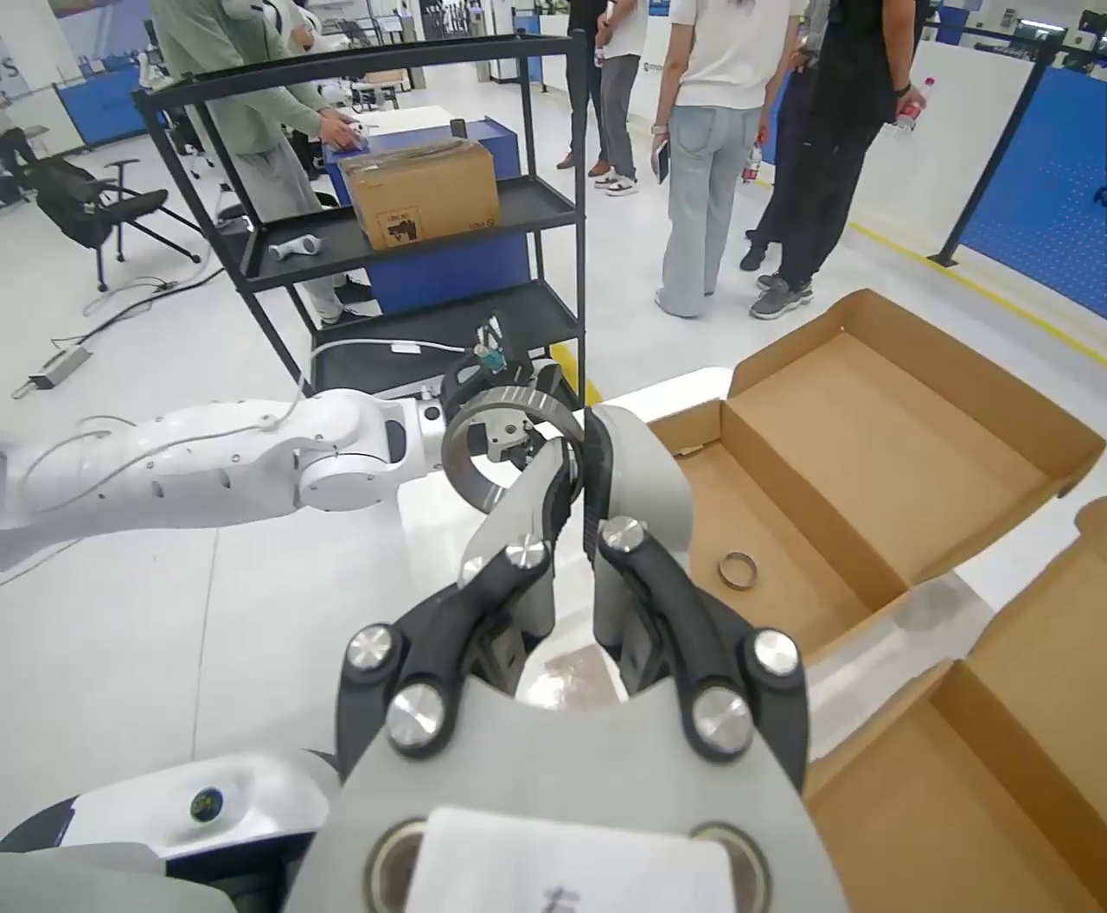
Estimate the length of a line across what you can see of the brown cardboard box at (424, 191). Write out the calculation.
Real span ≈ 32.9 cm
Opposite edges: (353, 205), (495, 179)
Span in the image = sqrt((495 - 353)^2 + (205 - 179)^2) = 144 px
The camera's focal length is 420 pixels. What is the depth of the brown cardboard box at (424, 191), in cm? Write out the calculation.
Depth = focal length * real span / span in the image = 420 * 32.9 / 144 = 96.0 cm
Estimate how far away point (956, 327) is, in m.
2.032
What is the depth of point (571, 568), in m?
0.503
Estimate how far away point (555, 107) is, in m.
4.789
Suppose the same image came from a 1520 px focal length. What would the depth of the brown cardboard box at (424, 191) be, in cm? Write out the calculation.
Depth = focal length * real span / span in the image = 1520 * 32.9 / 144 = 347.3 cm
